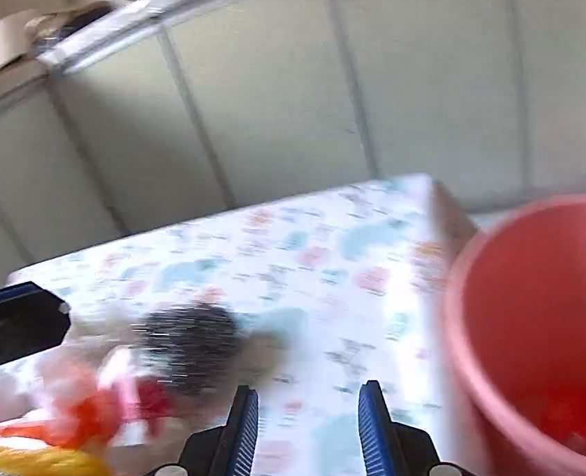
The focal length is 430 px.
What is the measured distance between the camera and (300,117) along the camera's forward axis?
1.007 meters

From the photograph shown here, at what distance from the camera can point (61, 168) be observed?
3.414 feet

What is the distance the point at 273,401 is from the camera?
9.15 inches

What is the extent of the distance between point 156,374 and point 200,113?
90.4 cm

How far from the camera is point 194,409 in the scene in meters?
0.243

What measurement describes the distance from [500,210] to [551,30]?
513mm

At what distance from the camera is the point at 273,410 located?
0.226m

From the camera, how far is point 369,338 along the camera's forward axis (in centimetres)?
24.9

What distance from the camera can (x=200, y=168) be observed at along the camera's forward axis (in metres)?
1.126

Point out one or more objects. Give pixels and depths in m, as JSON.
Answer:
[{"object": "red wrapper", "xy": [581, 419], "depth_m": 0.299}, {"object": "red-orange wrapper", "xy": [83, 419], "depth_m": 0.196}, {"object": "yellow wrapper", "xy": [42, 463], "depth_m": 0.166}, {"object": "dark wrapper", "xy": [194, 338], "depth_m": 0.244}]

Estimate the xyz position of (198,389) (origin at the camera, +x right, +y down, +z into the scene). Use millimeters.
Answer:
(-57, 89, 239)

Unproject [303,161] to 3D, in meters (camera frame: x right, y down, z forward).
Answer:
(0.027, -0.196, 1.076)

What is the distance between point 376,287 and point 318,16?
2.572 feet

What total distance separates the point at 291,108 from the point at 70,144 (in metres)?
0.637

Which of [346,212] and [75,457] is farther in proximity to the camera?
[346,212]

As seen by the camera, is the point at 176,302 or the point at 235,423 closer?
the point at 235,423

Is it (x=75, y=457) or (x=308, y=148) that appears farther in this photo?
(x=308, y=148)

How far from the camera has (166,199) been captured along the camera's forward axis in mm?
1195
